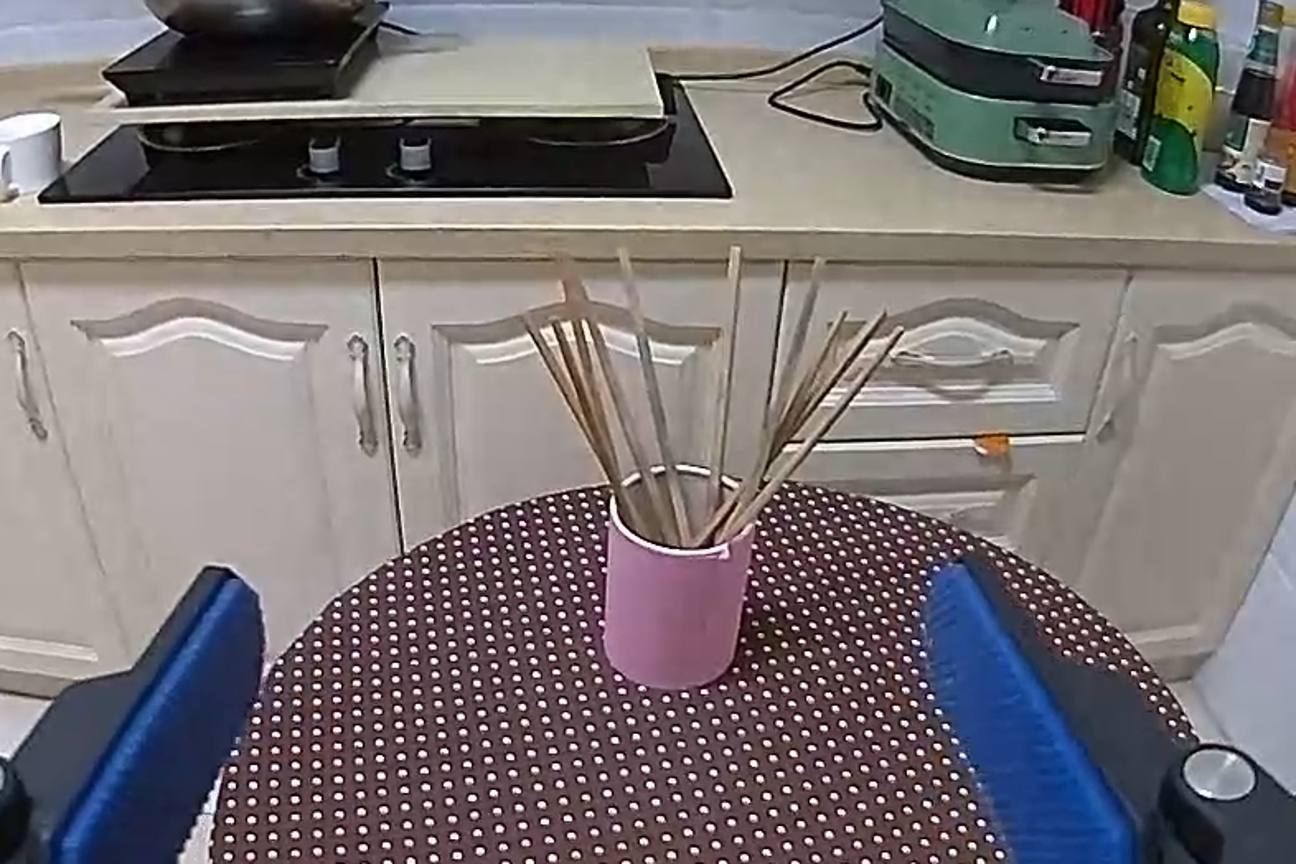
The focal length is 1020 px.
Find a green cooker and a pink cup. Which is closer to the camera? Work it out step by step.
Green cooker: at (1001, 88), depth ≈ 106.7 cm
Pink cup: at (675, 602), depth ≈ 53.6 cm
Comparison: 53.6 < 106.7
Closer to the camera: pink cup
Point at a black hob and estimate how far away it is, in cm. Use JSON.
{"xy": [391, 162], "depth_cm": 107.6}
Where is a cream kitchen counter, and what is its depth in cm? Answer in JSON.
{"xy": [853, 220], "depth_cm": 100.4}
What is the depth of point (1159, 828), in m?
0.074
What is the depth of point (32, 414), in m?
1.052
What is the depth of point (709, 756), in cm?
52.4
